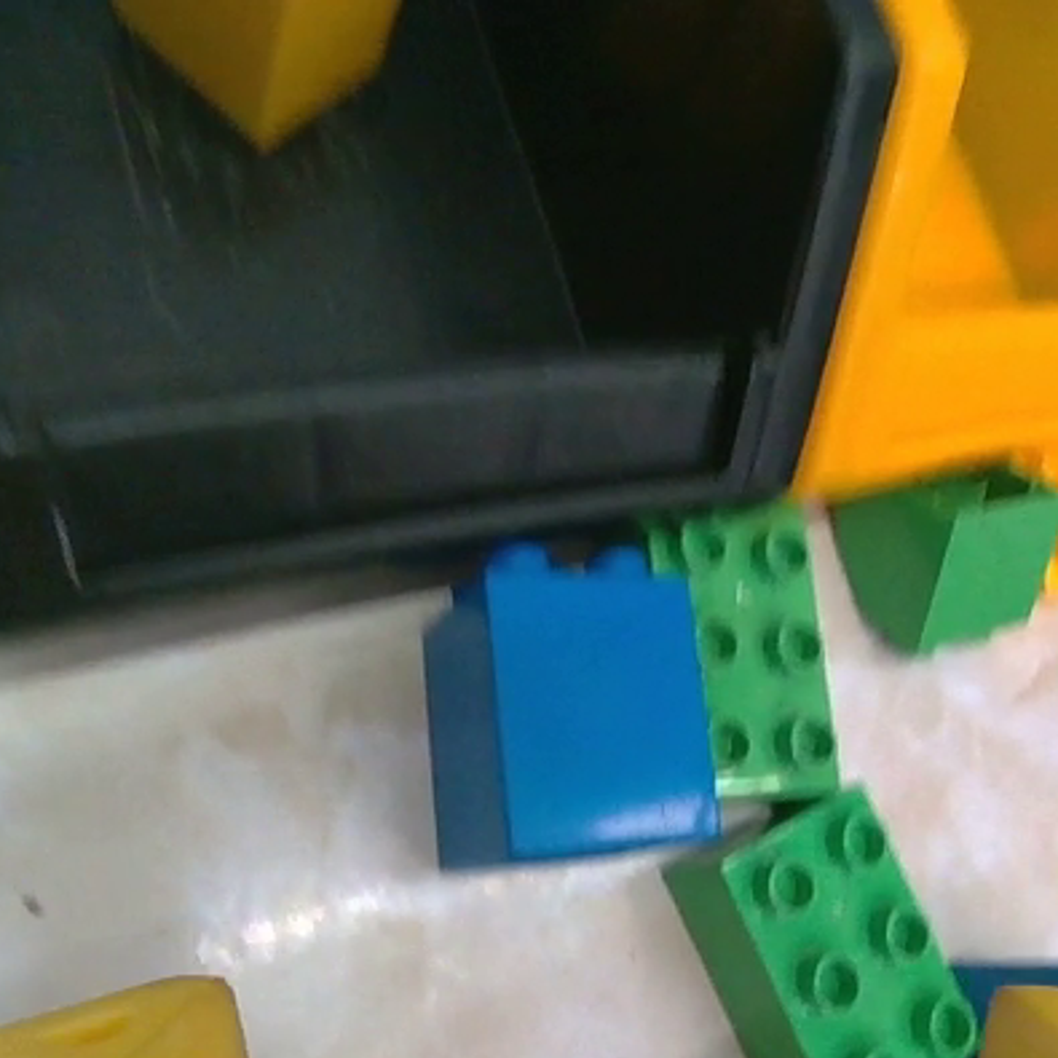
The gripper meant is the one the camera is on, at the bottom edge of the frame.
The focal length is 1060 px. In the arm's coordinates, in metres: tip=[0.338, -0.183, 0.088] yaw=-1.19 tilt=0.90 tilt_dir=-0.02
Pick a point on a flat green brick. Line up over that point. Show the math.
Flat green brick: pixel (762, 644)
Going straight down, the gripper lands at: (401, 1037)
Offset right in the image: about 0.049 m
Offset up in the image: about 0.061 m
Image right, in the arm's axes = (cos(yaw), sin(yaw)) = (cos(-1.19), sin(-1.19)) = (0.372, -0.928)
Image up, in the arm's axes = (-sin(yaw), cos(yaw)) = (0.928, 0.372)
Move = offset right * image right + offset up * image up = 0.049 * (0.372, -0.928) + 0.061 * (0.928, 0.372) = (0.075, -0.023) m
New position = tip + move = (0.338, -0.183) + (0.075, -0.023) = (0.413, -0.206) m
Length of the move = sqrt(0.075^2 + (-0.023)^2) = 0.078 m
Lined up already (within 0.02 m)? 0.078 >= 0.02, so no
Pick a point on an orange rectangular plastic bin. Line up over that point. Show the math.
Orange rectangular plastic bin: pixel (1024, 349)
Going straight down, the gripper lands at: (401, 1037)
Offset right in the image: about 0.088 m
Offset up in the image: about 0.112 m
Image right, in the arm's axes = (cos(yaw), sin(yaw)) = (cos(-1.19), sin(-1.19)) = (0.372, -0.928)
Image up, in the arm's axes = (-sin(yaw), cos(yaw)) = (0.928, 0.372)
Move = offset right * image right + offset up * image up = 0.088 * (0.372, -0.928) + 0.112 * (0.928, 0.372) = (0.137, -0.040) m
New position = tip + move = (0.338, -0.183) + (0.137, -0.040) = (0.475, -0.223) m
Length of the move = sqrt(0.137^2 + (-0.040)^2) = 0.143 m
Lined up already (within 0.02 m)? 0.143 >= 0.02, so no
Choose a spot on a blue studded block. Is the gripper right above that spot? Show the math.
Blue studded block: pixel (569, 703)
Going straight down, the gripper lands at: (401, 1037)
Offset right in the image: about 0.011 m
Offset up in the image: about 0.043 m
Image right, in the arm's axes = (cos(yaw), sin(yaw)) = (cos(-1.19), sin(-1.19)) = (0.372, -0.928)
Image up, in the arm's axes = (-sin(yaw), cos(yaw)) = (0.928, 0.372)
Move = offset right * image right + offset up * image up = 0.011 * (0.372, -0.928) + 0.043 * (0.928, 0.372) = (0.044, 0.006) m
New position = tip + move = (0.338, -0.183) + (0.044, 0.006) = (0.382, -0.177) m
Length of the move = sqrt(0.044^2 + 0.006^2) = 0.044 m
Lined up (within 0.02 m)? 0.044 >= 0.02, so no
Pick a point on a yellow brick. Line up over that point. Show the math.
Yellow brick: pixel (261, 54)
Going straight down, the gripper lands at: (401, 1037)
Offset right in the image: about -0.041 m
Offset up in the image: about 0.140 m
Image right, in the arm's axes = (cos(yaw), sin(yaw)) = (cos(-1.19), sin(-1.19)) = (0.372, -0.928)
Image up, in the arm's axes = (-sin(yaw), cos(yaw)) = (0.928, 0.372)
Move = offset right * image right + offset up * image up = -0.041 * (0.372, -0.928) + 0.140 * (0.928, 0.372) = (0.115, 0.090) m
New position = tip + move = (0.338, -0.183) + (0.115, 0.090) = (0.453, -0.093) m
Length of the move = sqrt(0.115^2 + 0.090^2) = 0.146 m
Lined up already (within 0.02 m)? 0.146 >= 0.02, so no
